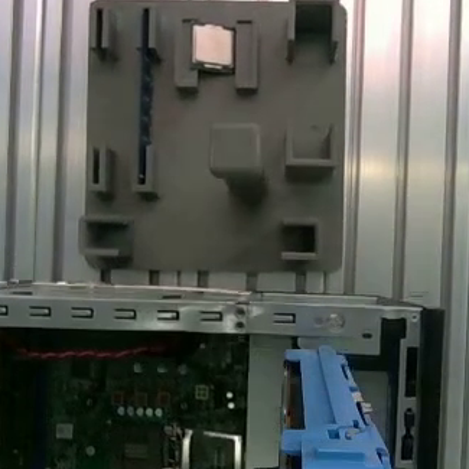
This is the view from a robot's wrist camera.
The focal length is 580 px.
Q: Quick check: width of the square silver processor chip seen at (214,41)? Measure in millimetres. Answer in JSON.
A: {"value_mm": 32}
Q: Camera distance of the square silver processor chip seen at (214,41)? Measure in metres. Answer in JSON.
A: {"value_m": 0.450}
